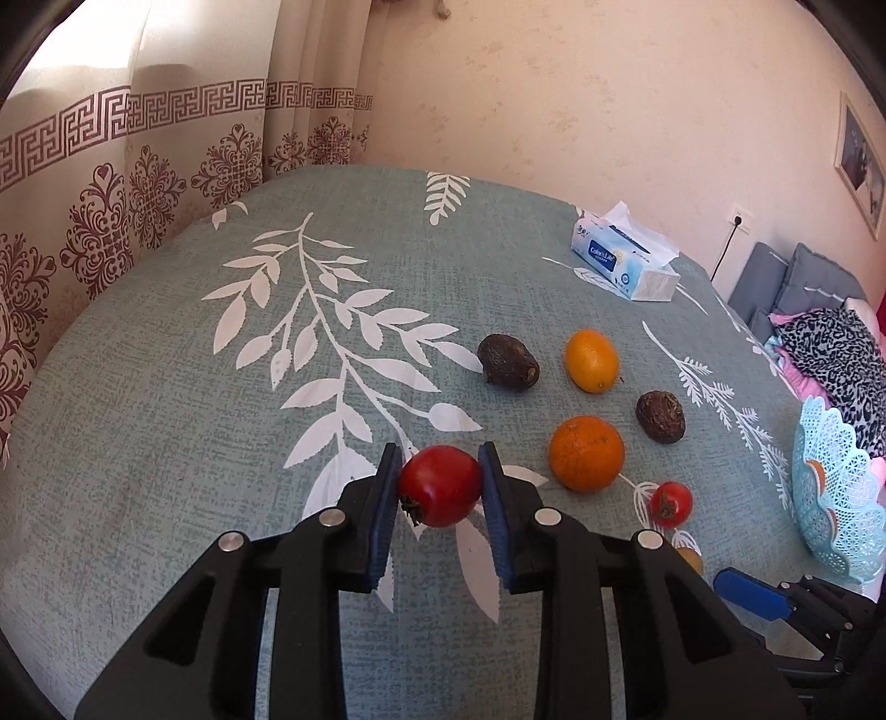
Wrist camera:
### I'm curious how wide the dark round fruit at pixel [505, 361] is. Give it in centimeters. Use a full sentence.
The dark round fruit at pixel [505, 361] measures 3.7 centimetres across.

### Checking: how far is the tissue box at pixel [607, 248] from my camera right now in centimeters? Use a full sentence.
From the lens, the tissue box at pixel [607, 248] is about 34.6 centimetres away.

